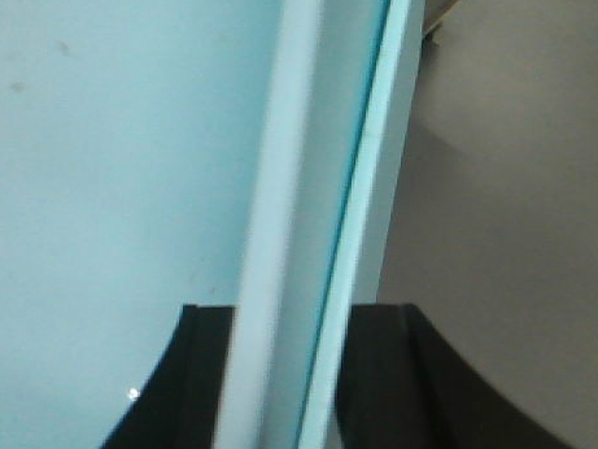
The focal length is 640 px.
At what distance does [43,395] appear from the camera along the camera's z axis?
21.8 centimetres

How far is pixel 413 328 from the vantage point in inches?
4.08

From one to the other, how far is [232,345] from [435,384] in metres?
0.028

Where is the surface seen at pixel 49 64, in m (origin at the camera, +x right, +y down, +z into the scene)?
(-0.082, -0.053, 0.207)

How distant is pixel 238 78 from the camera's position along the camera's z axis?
20.7 centimetres

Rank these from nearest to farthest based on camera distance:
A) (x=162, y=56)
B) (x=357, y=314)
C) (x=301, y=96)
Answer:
(x=301, y=96) → (x=357, y=314) → (x=162, y=56)

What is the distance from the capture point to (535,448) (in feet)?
0.244

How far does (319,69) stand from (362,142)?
38 mm

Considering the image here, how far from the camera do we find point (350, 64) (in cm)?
11.0

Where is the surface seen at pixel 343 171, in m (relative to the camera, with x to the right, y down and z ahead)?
(0.008, -0.010, 0.120)

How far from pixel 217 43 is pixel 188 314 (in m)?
0.123

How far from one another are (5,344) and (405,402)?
172 mm

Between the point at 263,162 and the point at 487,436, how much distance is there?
46 millimetres

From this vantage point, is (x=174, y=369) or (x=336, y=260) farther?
(x=336, y=260)

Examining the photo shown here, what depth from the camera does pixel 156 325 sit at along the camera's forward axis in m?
0.218

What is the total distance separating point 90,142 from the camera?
8.30 inches

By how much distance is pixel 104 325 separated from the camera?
0.710 feet

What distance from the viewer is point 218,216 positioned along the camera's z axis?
217mm

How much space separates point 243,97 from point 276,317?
0.133 m

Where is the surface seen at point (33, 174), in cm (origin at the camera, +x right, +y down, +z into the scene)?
(-8.9, -1.7, 21.3)

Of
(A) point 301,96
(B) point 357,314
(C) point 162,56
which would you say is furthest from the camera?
(C) point 162,56

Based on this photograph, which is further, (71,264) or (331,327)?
(71,264)

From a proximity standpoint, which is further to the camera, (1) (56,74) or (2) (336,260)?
(1) (56,74)
